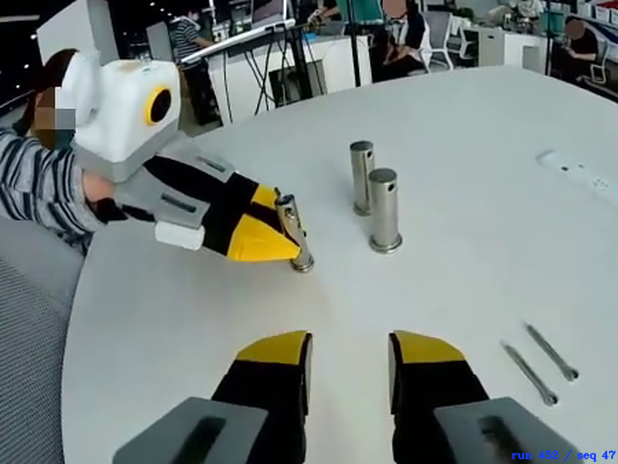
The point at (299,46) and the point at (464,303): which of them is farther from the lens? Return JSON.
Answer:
{"answer": "point at (299,46)"}
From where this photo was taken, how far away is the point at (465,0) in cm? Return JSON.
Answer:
{"answer_cm": 336.1}
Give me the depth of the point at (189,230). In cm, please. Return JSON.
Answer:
{"answer_cm": 16.9}
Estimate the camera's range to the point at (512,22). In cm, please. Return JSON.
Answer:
{"answer_cm": 254.8}
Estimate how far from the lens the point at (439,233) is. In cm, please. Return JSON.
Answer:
{"answer_cm": 22.5}
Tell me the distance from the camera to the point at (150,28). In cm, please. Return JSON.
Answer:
{"answer_cm": 311.5}
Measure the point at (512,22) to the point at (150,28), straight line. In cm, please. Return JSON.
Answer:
{"answer_cm": 539.4}
